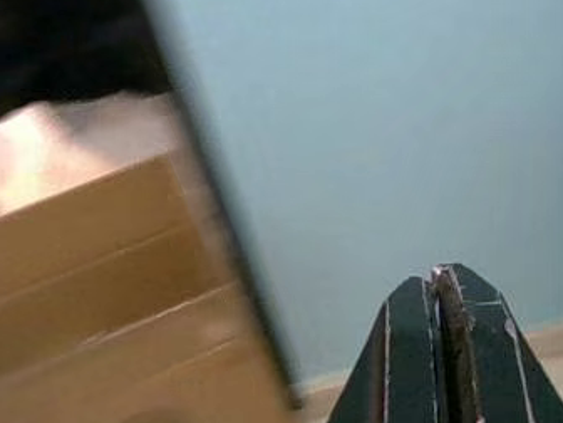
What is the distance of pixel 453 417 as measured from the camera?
0.07m

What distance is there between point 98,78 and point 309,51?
0.38 meters

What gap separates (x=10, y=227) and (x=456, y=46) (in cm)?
48.0

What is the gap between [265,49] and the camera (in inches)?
22.96

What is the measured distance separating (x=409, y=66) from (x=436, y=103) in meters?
0.05

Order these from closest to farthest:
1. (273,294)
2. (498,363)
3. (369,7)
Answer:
1. (498,363)
2. (369,7)
3. (273,294)

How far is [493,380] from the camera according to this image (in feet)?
0.24

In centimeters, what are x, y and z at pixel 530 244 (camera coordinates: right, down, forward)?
(28.8, 3.8, 76.0)

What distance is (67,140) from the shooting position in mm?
993

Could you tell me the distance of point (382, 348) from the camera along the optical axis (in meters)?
0.08

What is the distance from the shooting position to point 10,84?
898mm

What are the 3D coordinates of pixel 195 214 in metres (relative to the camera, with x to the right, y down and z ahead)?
(-0.083, 0.003, 0.698)

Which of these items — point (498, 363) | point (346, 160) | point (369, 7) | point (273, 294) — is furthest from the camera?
point (273, 294)

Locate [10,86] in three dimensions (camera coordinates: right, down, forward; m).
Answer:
(-0.326, -0.153, 0.899)

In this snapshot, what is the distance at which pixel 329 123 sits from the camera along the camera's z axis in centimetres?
63.6

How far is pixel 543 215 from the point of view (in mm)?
736

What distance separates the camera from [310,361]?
2.835 ft

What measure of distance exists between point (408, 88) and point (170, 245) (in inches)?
13.19

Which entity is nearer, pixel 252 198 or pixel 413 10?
pixel 413 10

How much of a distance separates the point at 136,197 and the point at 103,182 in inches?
1.45

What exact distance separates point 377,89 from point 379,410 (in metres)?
0.56

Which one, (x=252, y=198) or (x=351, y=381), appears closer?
(x=351, y=381)

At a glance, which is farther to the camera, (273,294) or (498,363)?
(273,294)
